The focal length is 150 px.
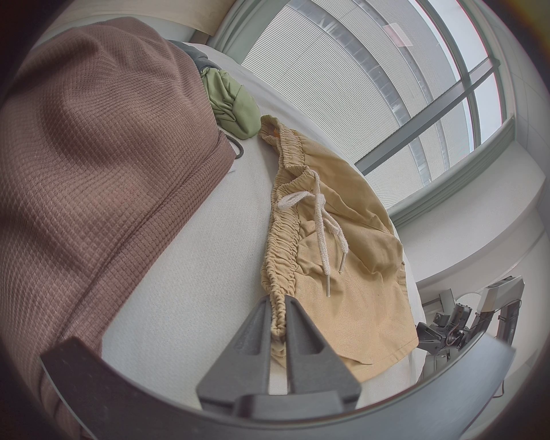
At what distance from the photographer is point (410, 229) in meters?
1.480

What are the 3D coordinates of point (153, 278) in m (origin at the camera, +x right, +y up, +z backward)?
(-0.064, -0.030, -0.061)

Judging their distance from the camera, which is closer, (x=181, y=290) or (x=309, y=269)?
(x=181, y=290)

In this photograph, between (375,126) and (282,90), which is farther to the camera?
(375,126)

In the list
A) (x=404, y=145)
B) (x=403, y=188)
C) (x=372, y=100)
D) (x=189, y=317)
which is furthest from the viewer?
(x=403, y=188)

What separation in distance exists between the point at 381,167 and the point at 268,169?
153.3 centimetres

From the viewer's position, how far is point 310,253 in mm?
124

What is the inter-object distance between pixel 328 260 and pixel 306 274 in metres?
0.035

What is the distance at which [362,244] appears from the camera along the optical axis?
18.9 centimetres

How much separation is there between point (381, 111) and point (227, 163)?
1.494 meters

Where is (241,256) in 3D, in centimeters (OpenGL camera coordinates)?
(-2.5, -2.6, -10.4)

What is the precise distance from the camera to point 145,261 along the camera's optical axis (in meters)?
0.053

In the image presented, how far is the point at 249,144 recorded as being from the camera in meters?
0.189

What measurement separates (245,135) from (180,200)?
0.146m

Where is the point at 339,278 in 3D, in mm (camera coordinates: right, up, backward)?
(64, -57, -134)

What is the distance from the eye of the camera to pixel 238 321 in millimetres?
79

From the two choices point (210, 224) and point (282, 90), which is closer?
point (210, 224)

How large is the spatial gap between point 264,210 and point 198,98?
12.8 cm

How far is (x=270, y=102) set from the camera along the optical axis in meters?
0.382

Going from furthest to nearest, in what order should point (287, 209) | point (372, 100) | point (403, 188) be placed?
point (403, 188), point (372, 100), point (287, 209)

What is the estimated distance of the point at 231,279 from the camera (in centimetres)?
9.1

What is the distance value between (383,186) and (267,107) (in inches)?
62.35

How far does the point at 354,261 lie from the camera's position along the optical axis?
0.188 m
